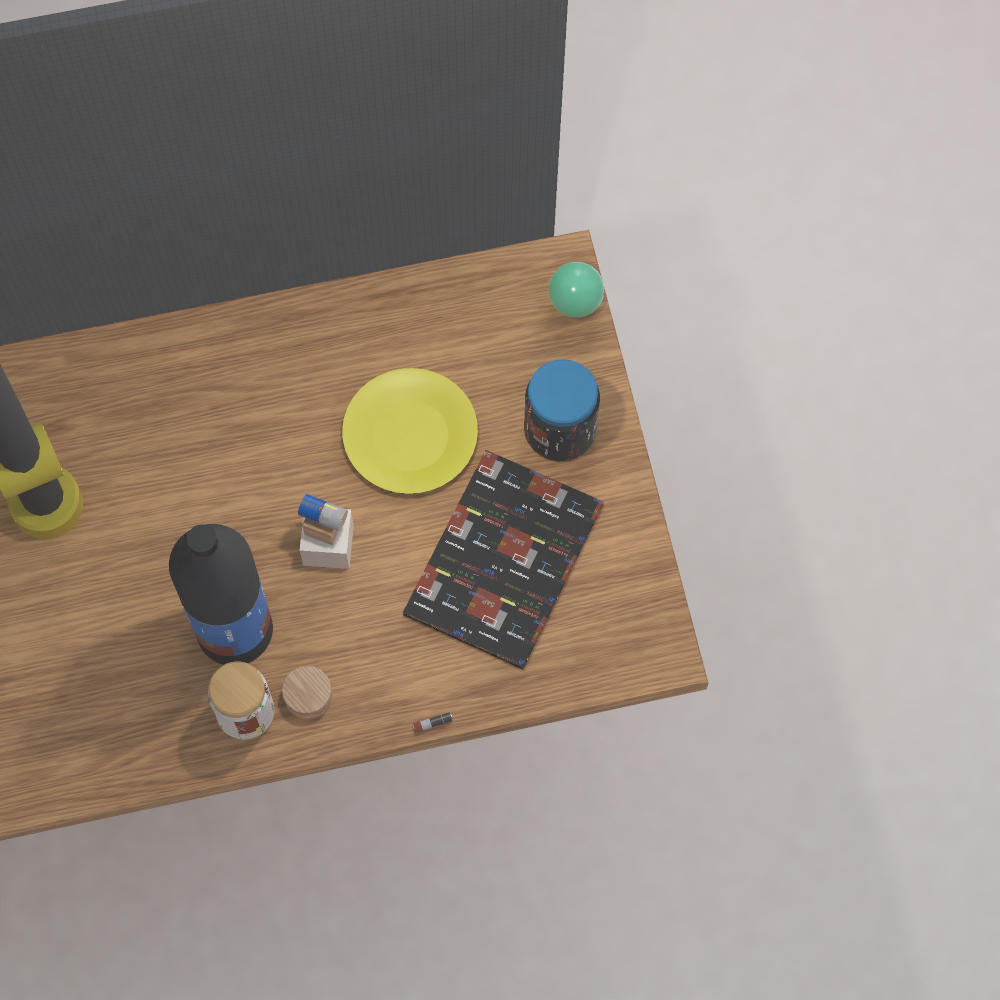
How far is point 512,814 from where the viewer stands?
10.836 feet

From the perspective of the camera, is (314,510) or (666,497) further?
(666,497)

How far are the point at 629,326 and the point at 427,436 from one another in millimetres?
1029

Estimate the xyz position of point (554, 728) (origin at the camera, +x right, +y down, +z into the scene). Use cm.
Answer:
(8.2, 34.5, 334.9)

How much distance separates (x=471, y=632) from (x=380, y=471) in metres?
0.224

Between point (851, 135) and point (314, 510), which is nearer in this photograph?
point (314, 510)

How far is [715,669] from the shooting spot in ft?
11.099

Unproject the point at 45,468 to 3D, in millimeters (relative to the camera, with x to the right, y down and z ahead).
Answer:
(-499, -35, 2434)

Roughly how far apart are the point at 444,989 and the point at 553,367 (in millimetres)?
1107

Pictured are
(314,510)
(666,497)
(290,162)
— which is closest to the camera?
(314,510)

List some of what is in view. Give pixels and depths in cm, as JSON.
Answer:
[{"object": "battery", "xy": [432, 722], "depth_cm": 249.2}]

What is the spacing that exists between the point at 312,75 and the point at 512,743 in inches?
45.49

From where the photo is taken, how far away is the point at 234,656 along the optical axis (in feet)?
8.171

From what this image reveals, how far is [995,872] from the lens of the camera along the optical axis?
3276mm

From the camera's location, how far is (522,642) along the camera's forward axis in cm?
252.6

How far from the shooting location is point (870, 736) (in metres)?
3.347

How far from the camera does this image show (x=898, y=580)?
3.435 metres

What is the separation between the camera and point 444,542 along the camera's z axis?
8.425ft
